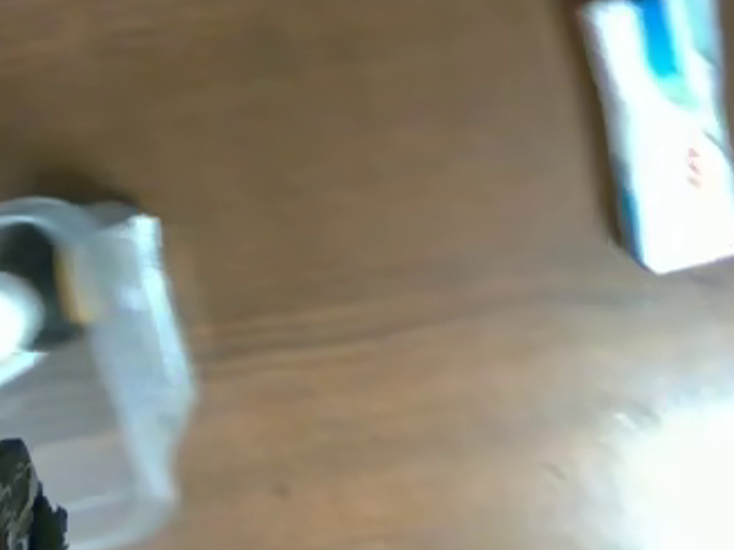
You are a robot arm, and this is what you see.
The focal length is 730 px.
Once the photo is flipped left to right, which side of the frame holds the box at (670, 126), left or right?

left

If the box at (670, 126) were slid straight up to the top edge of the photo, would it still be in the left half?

no

